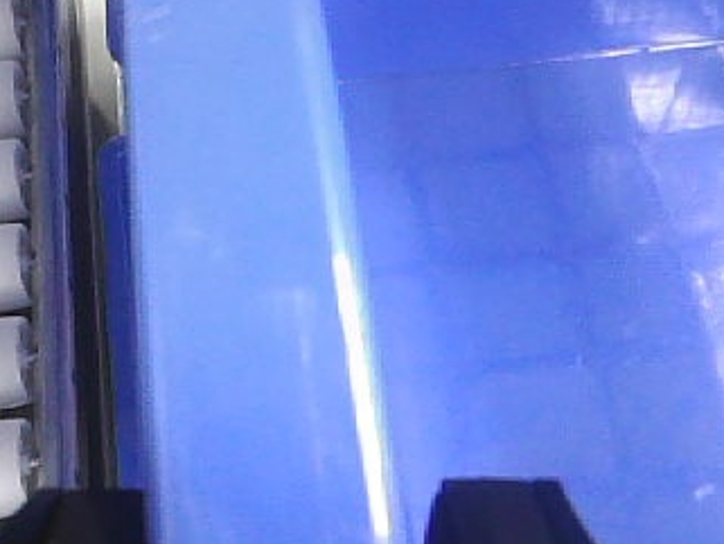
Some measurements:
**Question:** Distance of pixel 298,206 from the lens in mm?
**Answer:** About 106 millimeters

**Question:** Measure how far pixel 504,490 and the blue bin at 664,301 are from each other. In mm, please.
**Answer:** About 204 millimeters

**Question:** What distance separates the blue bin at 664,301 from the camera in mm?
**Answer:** About 298 millimeters

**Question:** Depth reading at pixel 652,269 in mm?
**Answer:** About 301 millimeters

